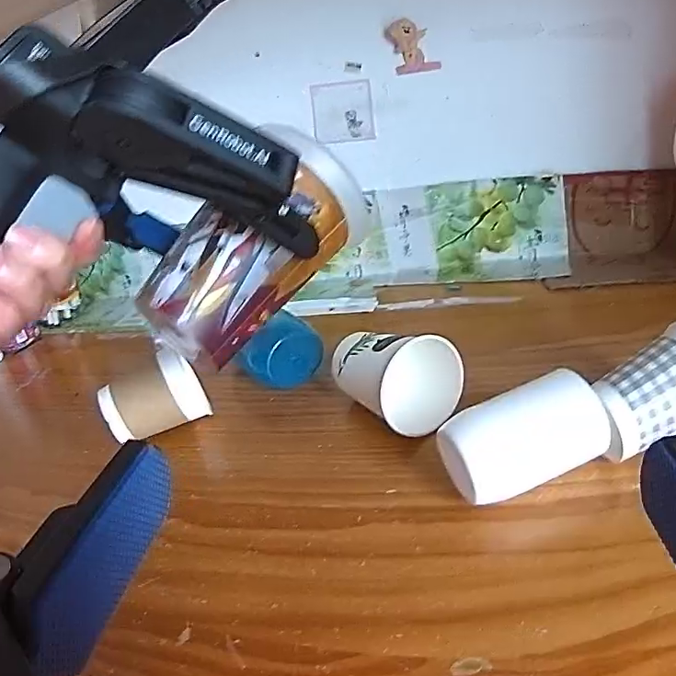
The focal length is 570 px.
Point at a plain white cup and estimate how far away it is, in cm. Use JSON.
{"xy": [406, 382], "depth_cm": 38.4}
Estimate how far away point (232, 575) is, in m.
0.293
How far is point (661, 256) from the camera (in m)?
0.603
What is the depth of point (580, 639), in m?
0.224
